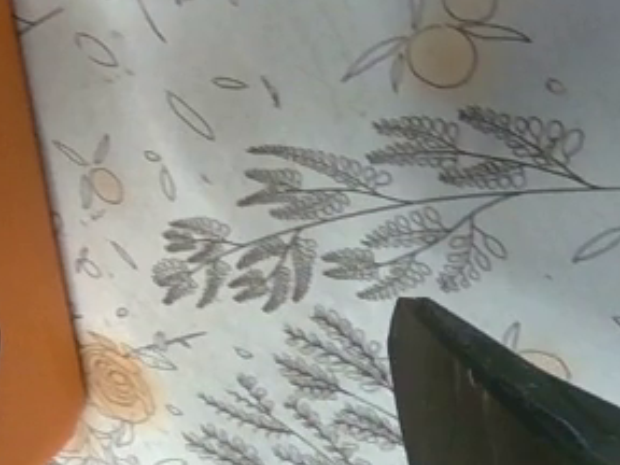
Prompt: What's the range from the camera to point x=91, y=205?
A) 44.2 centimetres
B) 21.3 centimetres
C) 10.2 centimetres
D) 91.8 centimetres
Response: B)

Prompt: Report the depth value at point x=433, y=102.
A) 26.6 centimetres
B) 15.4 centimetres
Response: B)

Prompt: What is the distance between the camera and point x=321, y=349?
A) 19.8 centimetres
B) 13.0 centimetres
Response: A)

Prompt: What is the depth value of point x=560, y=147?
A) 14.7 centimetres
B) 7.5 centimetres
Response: A)

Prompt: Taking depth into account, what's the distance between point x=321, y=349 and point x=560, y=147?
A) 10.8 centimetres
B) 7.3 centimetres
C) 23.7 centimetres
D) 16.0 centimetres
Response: B)

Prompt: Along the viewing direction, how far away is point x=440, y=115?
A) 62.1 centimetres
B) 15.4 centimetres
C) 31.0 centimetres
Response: B)

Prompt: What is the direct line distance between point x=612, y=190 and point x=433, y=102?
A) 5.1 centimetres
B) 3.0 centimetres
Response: B)

